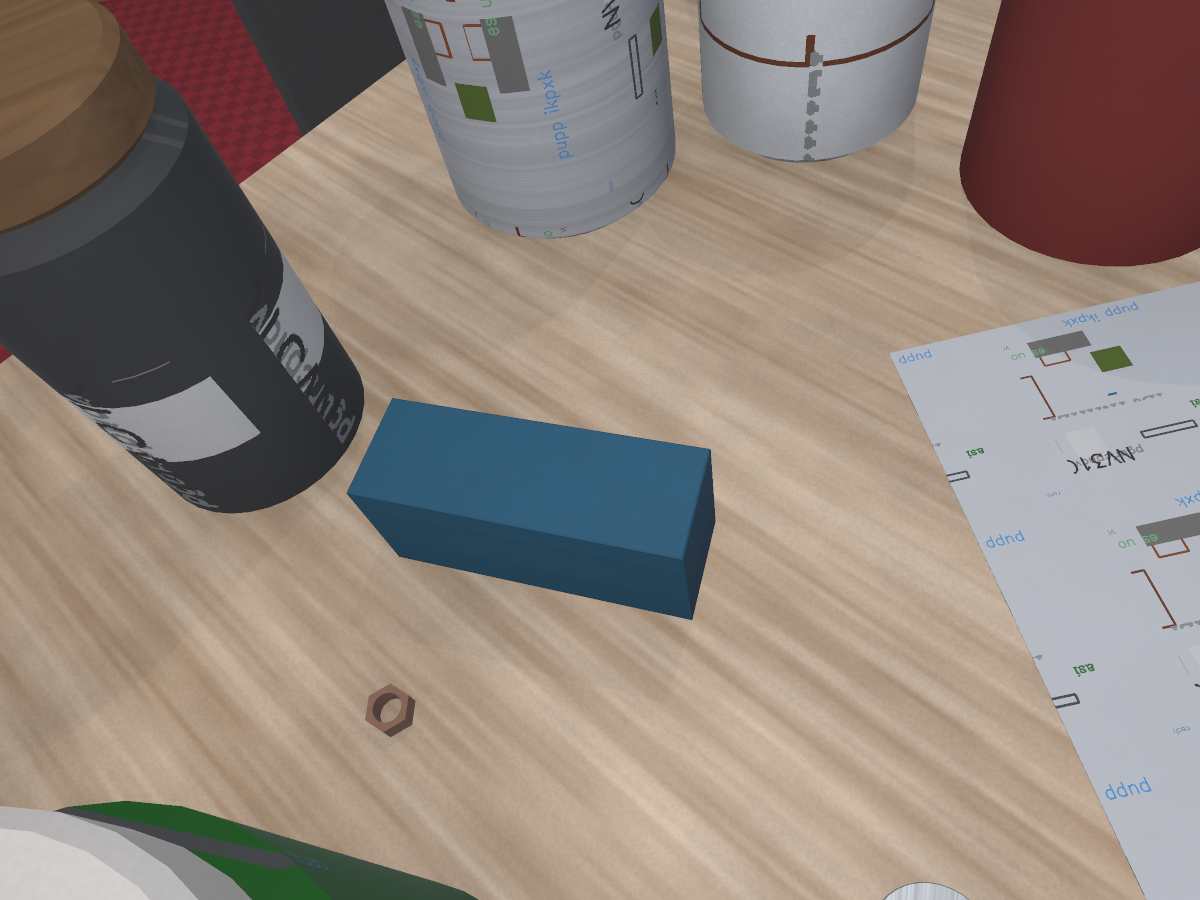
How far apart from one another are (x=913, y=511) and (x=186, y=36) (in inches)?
92.14

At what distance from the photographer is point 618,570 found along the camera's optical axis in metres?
0.184

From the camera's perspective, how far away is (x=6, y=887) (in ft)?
0.243

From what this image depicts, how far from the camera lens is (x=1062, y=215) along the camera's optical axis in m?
0.227

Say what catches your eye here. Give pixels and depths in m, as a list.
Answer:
- block [541, 504]: 0.180 m

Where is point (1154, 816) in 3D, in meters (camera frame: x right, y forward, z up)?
(0.108, 0.164, -0.071)

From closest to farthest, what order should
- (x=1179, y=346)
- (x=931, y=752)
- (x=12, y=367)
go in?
(x=931, y=752), (x=1179, y=346), (x=12, y=367)

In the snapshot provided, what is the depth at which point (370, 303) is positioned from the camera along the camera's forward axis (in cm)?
26.9

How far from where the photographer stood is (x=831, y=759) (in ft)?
0.584

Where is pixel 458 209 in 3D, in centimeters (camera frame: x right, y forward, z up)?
(-4.8, 28.7, 8.2)

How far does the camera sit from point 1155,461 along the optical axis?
7.95 inches

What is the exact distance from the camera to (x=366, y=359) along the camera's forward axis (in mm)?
257

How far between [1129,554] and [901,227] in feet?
0.374

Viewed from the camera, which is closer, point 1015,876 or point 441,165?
point 1015,876

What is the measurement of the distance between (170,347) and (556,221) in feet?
0.404

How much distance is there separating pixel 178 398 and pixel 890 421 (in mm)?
172

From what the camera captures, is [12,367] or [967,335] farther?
[12,367]

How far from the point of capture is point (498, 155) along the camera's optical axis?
240 mm
